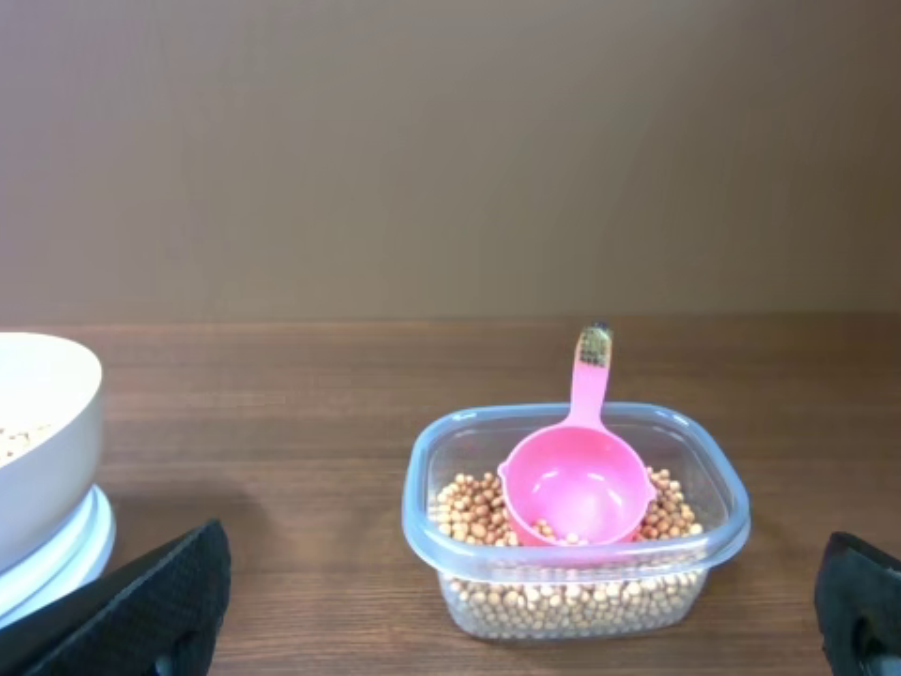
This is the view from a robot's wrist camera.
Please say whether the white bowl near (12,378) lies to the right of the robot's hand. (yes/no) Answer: No
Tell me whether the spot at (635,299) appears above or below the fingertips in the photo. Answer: Above
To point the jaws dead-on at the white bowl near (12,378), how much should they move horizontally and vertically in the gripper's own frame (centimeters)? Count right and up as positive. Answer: (-29.4, -9.3)
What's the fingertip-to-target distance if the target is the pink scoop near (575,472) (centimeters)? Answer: 24.5
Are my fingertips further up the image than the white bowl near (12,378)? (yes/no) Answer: No
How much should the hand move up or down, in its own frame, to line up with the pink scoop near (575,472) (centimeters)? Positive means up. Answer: -13.6
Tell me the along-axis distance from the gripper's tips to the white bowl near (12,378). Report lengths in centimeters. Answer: 22.9
